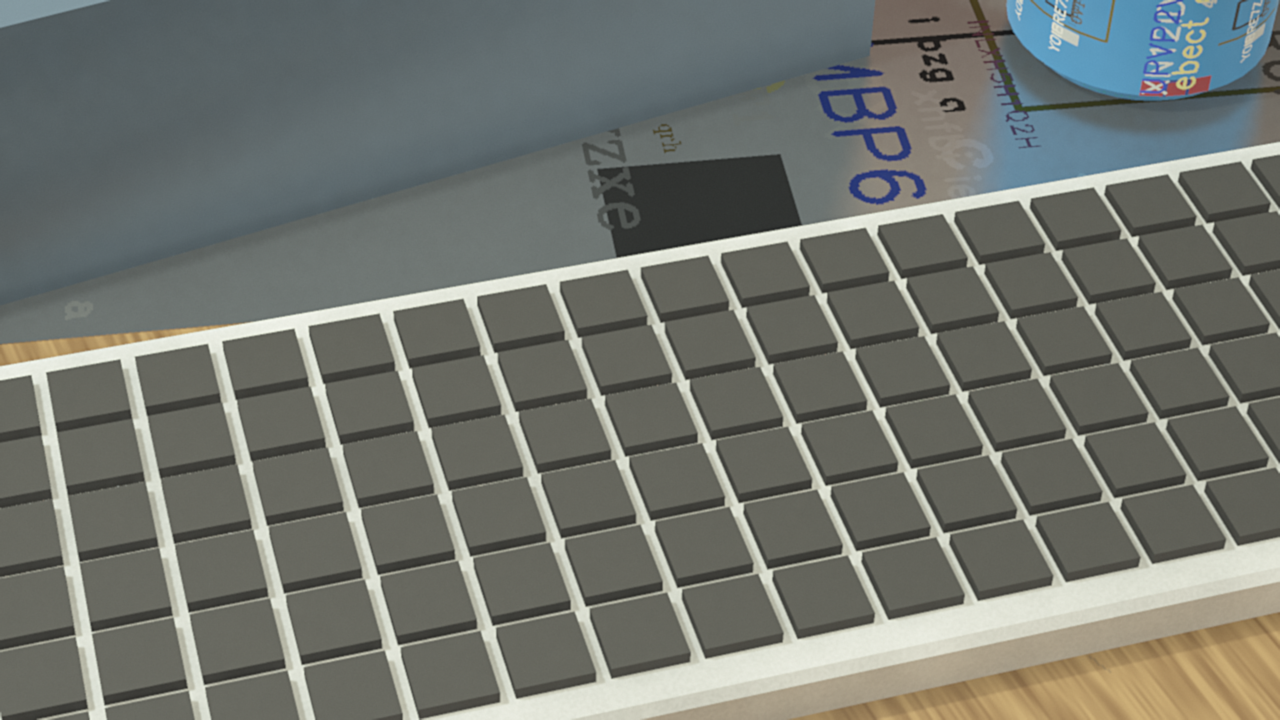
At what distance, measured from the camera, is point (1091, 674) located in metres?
0.516

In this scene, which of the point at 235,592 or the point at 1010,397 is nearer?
the point at 235,592

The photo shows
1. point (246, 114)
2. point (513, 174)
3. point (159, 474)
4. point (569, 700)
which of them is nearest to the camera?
point (569, 700)

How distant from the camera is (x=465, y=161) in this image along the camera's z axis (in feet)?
2.052

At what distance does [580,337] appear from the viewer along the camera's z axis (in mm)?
565

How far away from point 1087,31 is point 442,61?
16.3 centimetres

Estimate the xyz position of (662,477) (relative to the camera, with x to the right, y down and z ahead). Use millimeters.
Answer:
(5, 24, 530)

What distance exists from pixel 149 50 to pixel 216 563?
123mm

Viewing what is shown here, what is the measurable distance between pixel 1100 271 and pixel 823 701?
0.135 m

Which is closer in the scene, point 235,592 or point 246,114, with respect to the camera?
point 235,592

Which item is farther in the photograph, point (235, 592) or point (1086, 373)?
point (1086, 373)

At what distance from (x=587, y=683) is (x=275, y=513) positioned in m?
0.076

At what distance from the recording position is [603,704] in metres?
0.490

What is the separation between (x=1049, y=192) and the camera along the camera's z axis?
1.983 ft

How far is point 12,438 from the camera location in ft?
1.764

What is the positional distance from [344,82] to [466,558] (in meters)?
0.134

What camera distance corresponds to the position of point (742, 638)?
0.499 meters

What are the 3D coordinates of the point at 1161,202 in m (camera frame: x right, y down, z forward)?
(0.122, -0.037, 0.598)

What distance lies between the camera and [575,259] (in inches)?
23.81

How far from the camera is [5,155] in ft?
1.847

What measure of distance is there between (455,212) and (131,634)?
0.159 meters

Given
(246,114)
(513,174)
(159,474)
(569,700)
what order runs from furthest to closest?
(513,174), (246,114), (159,474), (569,700)

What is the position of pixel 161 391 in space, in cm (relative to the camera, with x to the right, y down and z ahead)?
(-10.2, 0.7, 54.5)
